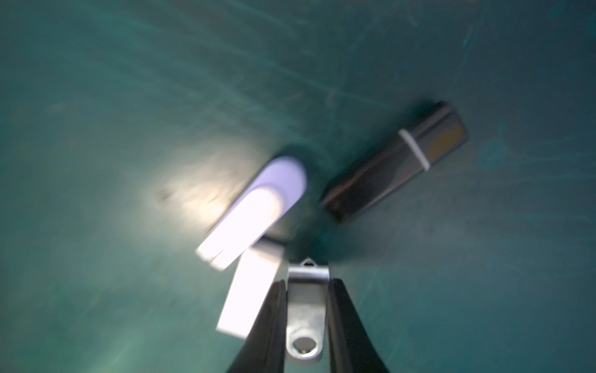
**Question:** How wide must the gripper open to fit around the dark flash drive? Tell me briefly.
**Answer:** Somewhere near 1.6cm.

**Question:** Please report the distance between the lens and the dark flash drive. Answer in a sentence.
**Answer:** It's 8.0cm away.

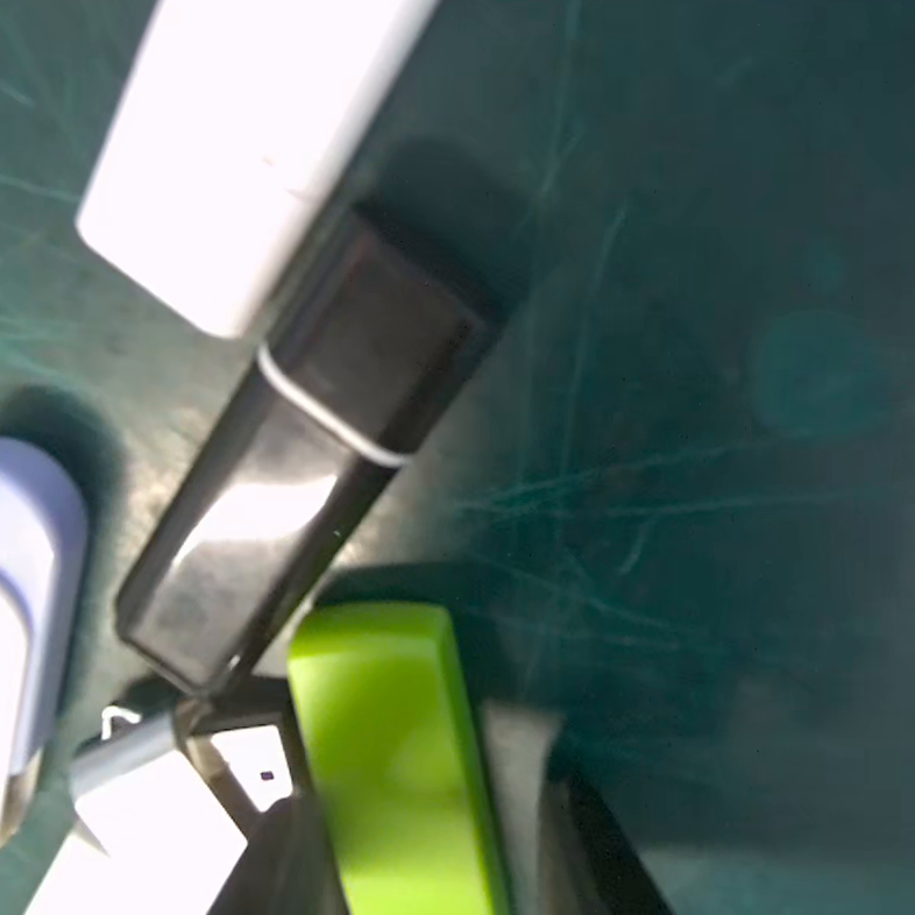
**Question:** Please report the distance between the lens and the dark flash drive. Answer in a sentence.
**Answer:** It's 7.5cm away.

